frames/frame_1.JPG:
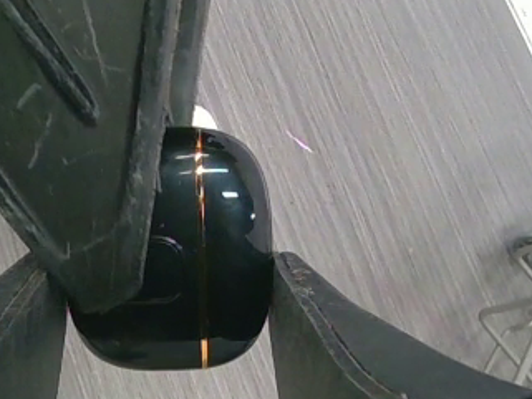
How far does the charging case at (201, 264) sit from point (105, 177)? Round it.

3 centimetres.

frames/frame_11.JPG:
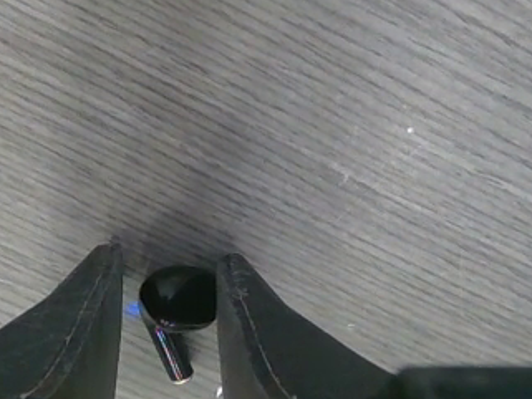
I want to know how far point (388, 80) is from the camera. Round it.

14 centimetres.

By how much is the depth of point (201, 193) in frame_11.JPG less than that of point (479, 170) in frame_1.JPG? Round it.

41 centimetres.

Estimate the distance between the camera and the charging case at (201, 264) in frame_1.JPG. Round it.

13 centimetres.

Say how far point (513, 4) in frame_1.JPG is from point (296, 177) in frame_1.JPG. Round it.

37 centimetres.

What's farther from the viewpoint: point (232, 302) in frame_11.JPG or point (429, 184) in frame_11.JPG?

Point (429, 184) in frame_11.JPG.

